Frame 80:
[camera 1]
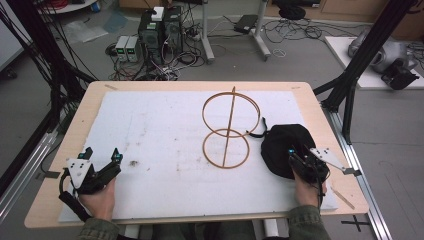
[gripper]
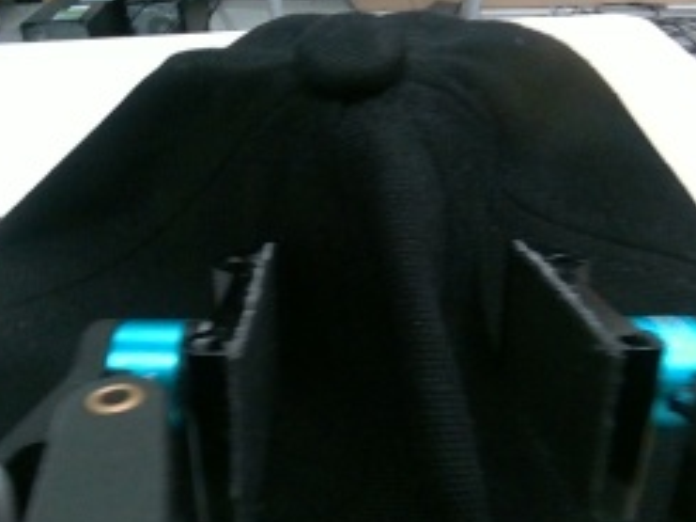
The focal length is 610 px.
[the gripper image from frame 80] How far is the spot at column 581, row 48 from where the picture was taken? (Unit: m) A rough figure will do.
0.41

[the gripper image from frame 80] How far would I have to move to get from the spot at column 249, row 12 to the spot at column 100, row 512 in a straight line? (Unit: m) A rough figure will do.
2.73

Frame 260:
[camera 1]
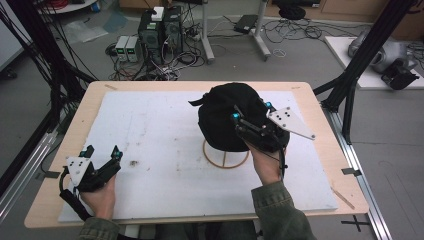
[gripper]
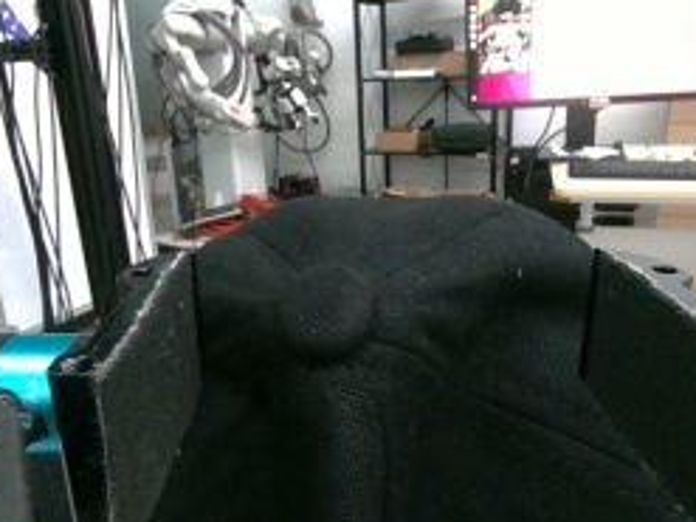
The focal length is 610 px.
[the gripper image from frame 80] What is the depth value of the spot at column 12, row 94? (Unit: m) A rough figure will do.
0.36

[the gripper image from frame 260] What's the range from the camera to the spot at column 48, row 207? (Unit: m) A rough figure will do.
1.48

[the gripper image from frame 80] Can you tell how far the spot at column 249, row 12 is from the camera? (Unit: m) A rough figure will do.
2.54

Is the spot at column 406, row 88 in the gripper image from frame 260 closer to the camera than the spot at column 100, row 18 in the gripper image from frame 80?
nope

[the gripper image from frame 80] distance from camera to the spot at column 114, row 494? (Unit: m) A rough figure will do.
0.05

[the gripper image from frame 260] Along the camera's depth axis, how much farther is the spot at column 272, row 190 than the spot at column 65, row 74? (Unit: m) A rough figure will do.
2.27

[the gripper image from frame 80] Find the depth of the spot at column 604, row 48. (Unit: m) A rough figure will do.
0.41

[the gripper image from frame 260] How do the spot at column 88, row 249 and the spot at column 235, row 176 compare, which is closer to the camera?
spot at column 88, row 249

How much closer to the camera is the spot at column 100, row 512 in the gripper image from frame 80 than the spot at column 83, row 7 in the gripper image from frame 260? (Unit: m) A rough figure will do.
1.22

